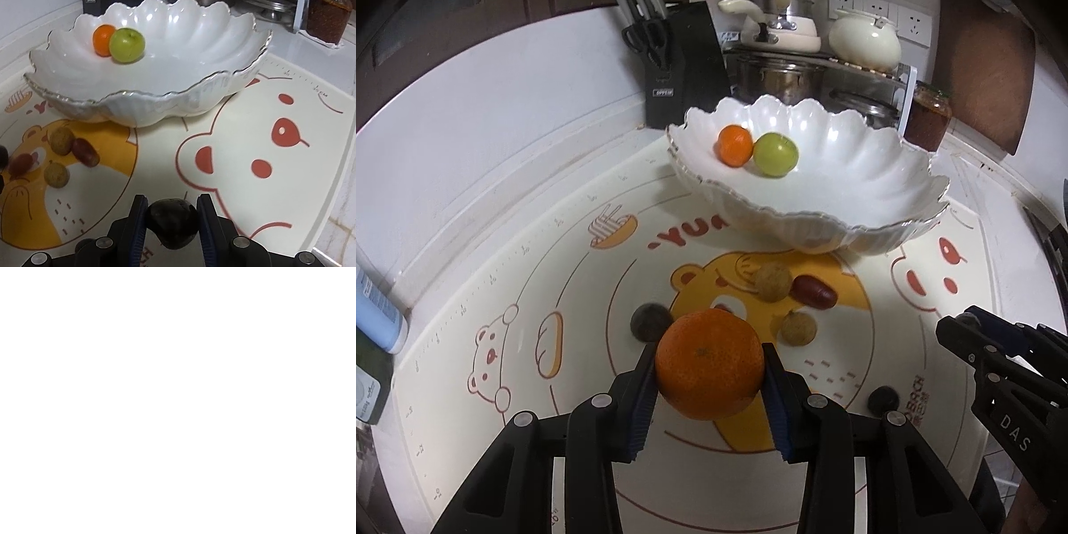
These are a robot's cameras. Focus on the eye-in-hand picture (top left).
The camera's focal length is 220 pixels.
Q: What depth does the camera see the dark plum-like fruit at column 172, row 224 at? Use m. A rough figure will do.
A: 0.10
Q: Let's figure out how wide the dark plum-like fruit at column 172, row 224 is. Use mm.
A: 24
